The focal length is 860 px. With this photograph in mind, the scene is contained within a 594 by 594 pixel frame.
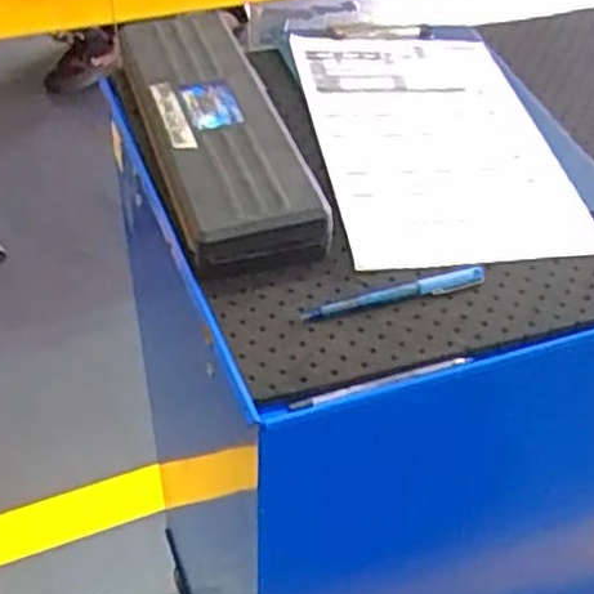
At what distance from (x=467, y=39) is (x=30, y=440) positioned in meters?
1.22

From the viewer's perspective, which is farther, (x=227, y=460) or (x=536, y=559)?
(x=227, y=460)

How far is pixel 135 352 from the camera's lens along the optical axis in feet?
6.12

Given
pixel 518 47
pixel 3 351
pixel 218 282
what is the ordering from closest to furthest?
1. pixel 218 282
2. pixel 518 47
3. pixel 3 351

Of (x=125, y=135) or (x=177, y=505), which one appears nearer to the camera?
(x=125, y=135)

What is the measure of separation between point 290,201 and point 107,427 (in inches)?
47.68

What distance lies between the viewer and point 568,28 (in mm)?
951

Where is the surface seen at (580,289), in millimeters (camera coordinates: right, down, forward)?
(217, -6, 657)

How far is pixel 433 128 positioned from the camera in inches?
31.89

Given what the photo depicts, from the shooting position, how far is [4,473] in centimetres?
168.0

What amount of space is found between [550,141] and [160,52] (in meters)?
0.35

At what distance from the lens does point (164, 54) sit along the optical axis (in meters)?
0.79

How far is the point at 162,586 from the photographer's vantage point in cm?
149.5

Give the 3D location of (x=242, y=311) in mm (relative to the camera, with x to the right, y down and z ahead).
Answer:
(-40, 11, 643)

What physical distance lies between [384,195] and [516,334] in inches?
6.89

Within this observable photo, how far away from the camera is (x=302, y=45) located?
905mm

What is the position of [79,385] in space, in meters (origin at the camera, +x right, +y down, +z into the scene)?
(-0.466, 0.191, 1.853)

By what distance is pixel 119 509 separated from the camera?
160.0cm

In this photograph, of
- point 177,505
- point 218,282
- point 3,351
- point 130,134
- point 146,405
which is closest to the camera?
point 218,282

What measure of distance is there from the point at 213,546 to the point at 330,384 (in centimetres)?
103.0

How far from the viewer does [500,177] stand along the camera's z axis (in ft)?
2.46

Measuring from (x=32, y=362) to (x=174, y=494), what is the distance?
0.53 metres

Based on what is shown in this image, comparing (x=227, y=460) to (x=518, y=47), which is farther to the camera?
(x=227, y=460)
